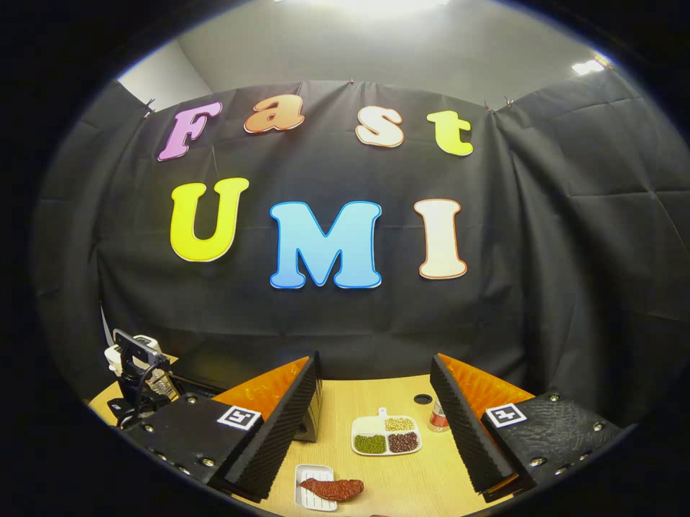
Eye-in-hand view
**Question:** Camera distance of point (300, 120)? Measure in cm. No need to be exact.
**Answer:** 69

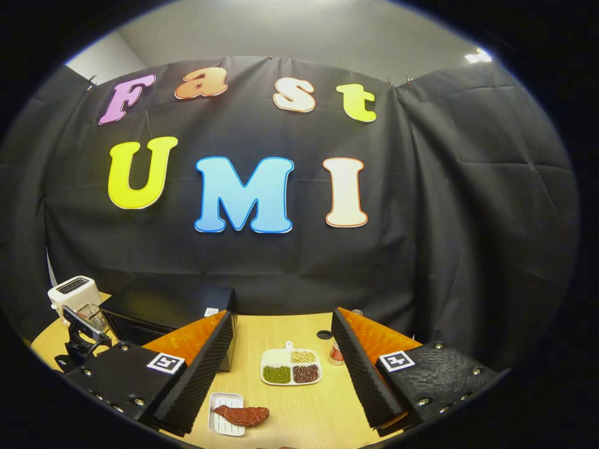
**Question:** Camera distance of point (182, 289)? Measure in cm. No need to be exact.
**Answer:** 45

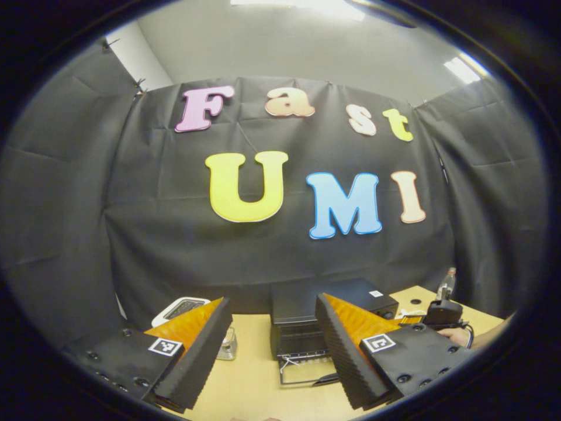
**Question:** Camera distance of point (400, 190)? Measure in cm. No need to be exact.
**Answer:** 84

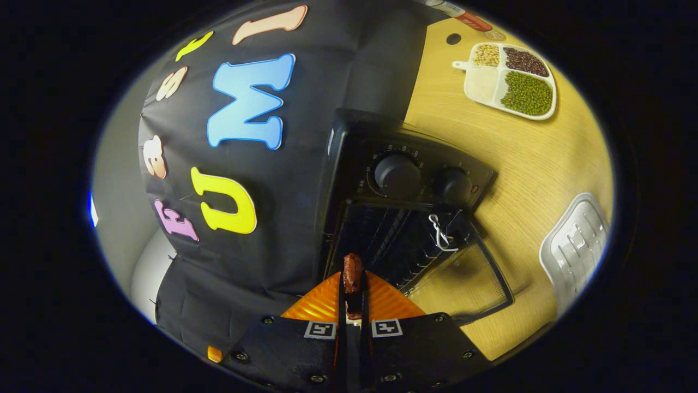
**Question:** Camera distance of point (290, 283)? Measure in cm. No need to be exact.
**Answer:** 76

